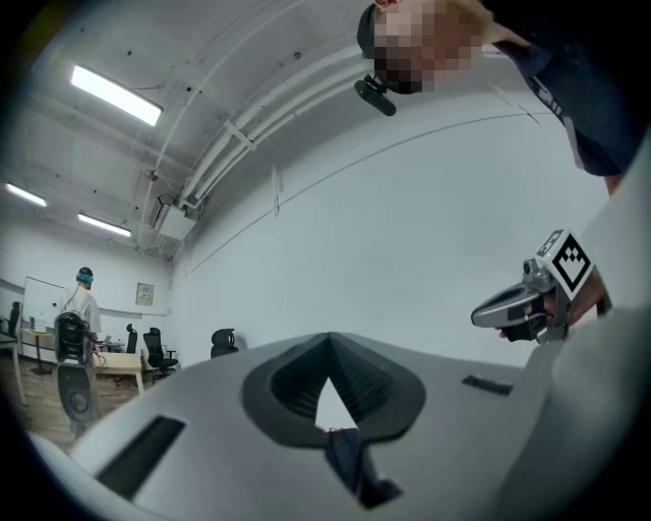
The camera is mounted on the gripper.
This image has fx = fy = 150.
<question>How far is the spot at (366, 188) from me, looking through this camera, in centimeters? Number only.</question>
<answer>91.4</answer>
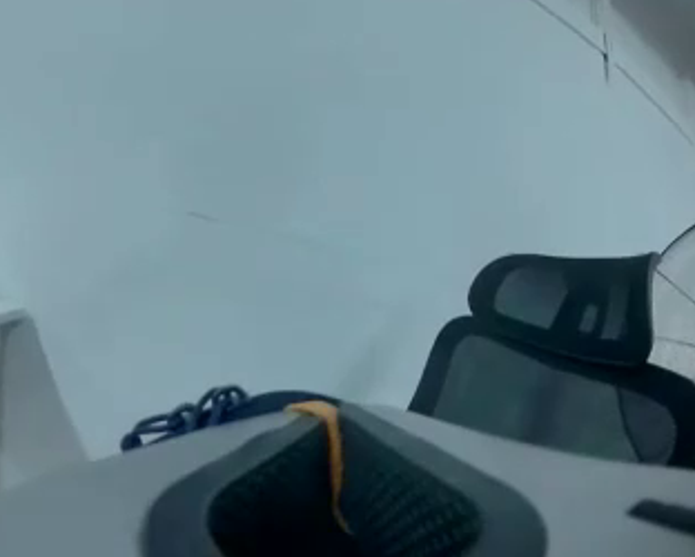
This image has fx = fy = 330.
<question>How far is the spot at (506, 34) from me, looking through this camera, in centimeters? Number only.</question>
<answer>88.2</answer>
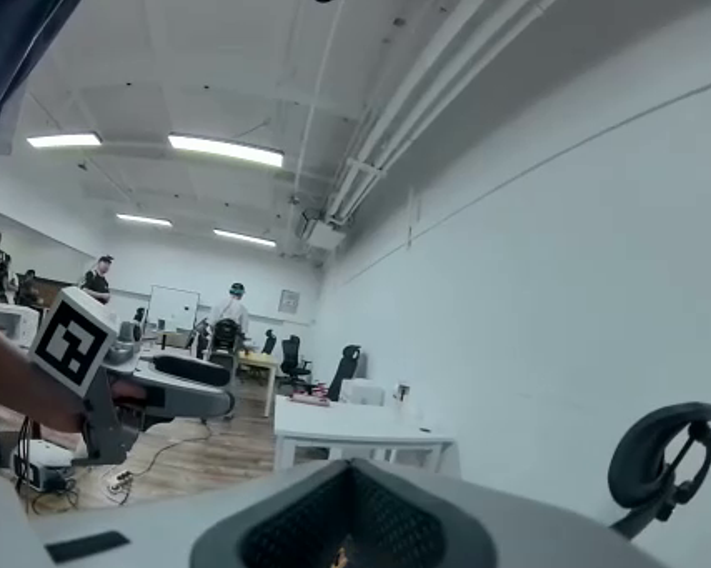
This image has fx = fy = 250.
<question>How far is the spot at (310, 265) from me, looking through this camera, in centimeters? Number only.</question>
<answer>577.6</answer>
